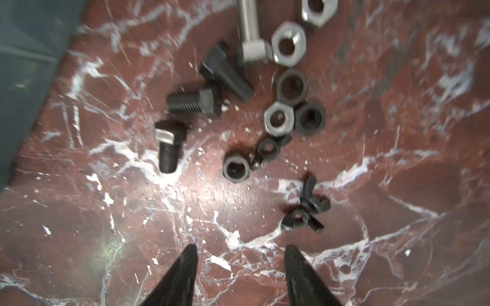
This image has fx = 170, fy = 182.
### Please indicate whether the robot's gripper is to the left or right of the nuts at pixel column 279, row 122 in the image.
left

### If the robot picked up the nuts at pixel column 279, row 122, would it need to carry it left or right to reach the screws at pixel column 193, row 103?
left

### Would the fingertips stop short of being level with the screws at pixel column 193, row 103 if the gripper moved 29 millimeters the way it points? True or false?
true

### Does a forward translation of 200 millimeters leave the gripper's fingertips short of the point level with the nuts at pixel column 279, row 122? True or false?
false

